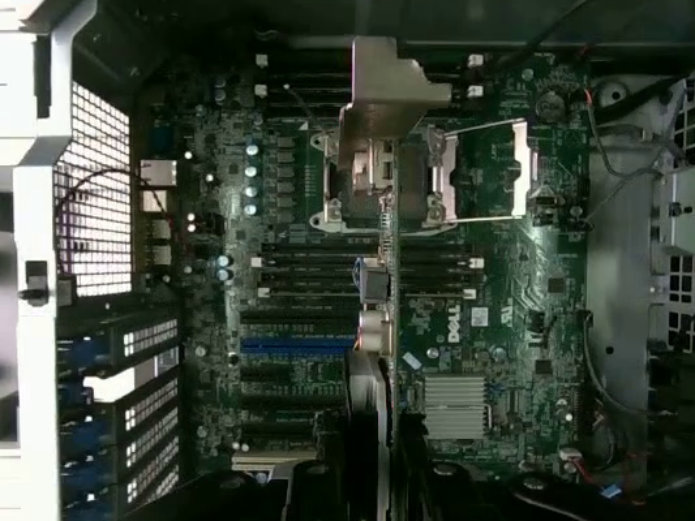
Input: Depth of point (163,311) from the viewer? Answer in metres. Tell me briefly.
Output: Point (163,311) has a depth from the camera of 0.329 m.
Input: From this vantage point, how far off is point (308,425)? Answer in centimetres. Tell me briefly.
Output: From the lens, point (308,425) is about 36.0 cm away.
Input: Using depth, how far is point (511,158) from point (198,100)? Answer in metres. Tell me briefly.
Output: Going straight from point (511,158) to point (198,100) covers 0.223 m.
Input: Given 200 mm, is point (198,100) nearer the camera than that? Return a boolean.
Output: False
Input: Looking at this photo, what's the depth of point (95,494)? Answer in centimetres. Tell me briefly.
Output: From the lens, point (95,494) is about 25.3 cm away.
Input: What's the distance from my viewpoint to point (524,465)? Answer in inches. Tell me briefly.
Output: The camera sees point (524,465) at a depth of 14.1 in.
